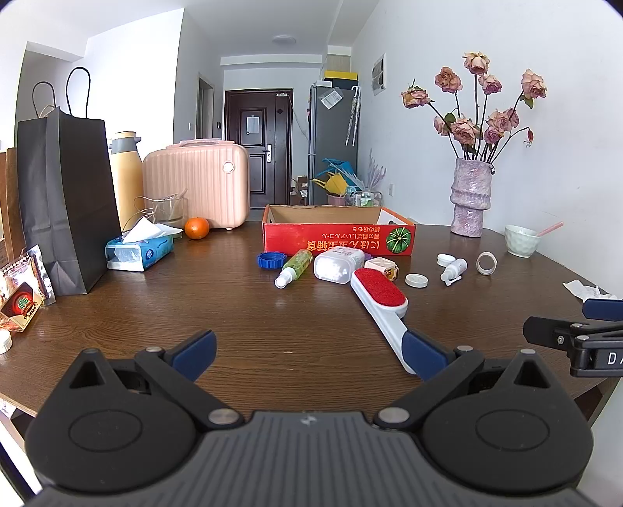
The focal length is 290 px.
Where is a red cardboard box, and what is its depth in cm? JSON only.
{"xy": [377, 231], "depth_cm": 59.2}
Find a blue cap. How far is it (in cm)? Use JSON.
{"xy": [271, 259], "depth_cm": 55.1}
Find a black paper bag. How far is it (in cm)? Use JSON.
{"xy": [68, 206], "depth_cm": 34.5}
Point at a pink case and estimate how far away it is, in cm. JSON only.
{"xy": [213, 168], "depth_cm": 70.6}
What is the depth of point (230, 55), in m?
3.754
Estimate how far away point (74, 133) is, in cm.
35.5
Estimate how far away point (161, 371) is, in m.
0.076
